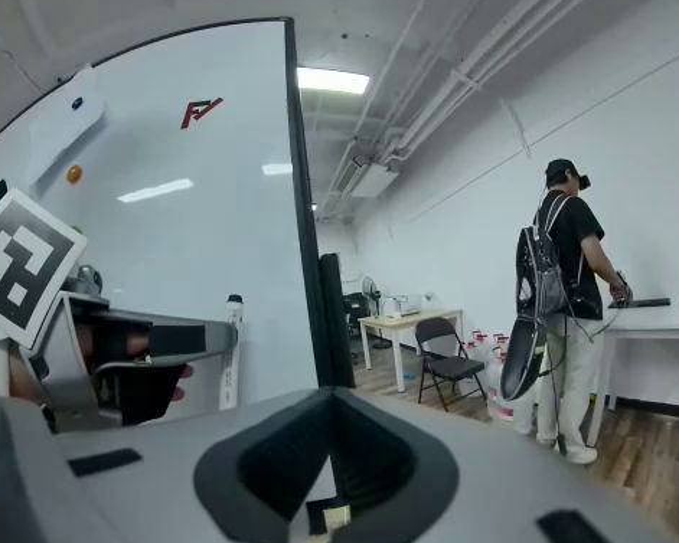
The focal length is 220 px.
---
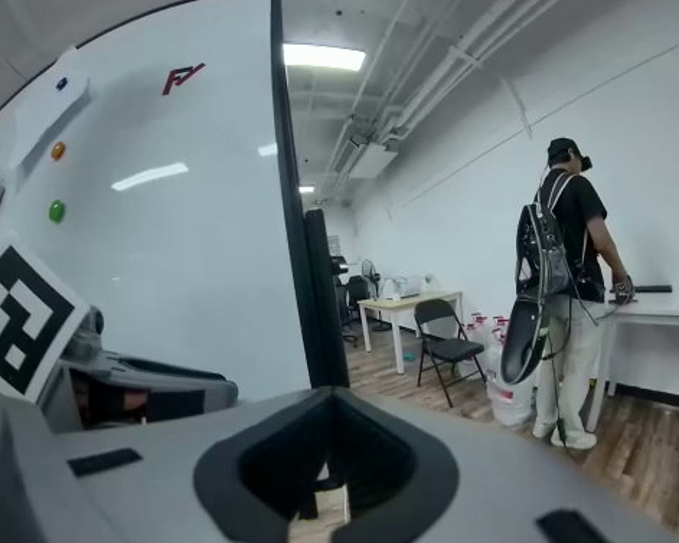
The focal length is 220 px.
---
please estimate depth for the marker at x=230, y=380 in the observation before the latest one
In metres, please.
0.15
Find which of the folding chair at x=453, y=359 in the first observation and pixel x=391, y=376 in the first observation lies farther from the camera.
pixel x=391, y=376 in the first observation
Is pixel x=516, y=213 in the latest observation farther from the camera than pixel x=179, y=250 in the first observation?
yes
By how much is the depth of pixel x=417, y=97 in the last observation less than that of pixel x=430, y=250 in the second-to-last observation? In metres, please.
0.98
